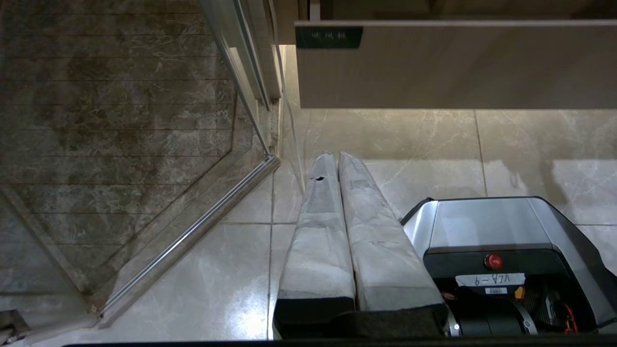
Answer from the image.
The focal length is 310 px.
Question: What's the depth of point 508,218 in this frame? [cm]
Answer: 54.5 cm.

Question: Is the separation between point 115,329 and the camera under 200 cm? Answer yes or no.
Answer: Yes.

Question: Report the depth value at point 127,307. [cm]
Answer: 71.5 cm.

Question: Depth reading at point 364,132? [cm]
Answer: 83.0 cm.

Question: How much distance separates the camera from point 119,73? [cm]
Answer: 86.0 cm.

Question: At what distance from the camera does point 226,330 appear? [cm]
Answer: 70.6 cm.

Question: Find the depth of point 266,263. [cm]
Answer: 75.1 cm.

